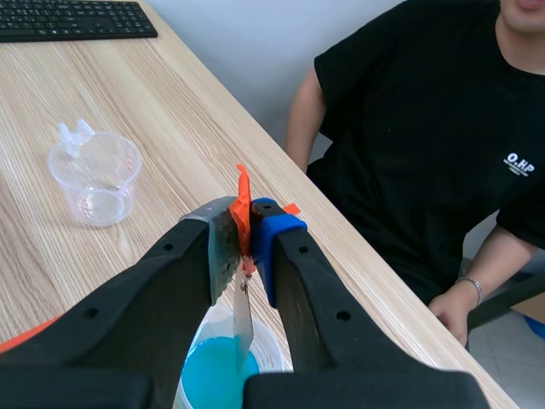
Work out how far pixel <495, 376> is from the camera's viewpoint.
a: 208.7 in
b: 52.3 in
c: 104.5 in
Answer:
b
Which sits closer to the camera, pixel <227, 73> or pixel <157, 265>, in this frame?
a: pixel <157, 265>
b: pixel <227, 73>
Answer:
a
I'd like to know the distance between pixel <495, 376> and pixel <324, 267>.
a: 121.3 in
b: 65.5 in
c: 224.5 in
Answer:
b
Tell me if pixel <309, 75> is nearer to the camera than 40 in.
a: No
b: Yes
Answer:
b
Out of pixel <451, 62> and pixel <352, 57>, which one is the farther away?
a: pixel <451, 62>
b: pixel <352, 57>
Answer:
b
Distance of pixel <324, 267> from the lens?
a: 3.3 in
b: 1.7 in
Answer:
a
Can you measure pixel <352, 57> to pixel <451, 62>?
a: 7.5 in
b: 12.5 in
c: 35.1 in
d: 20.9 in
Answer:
a
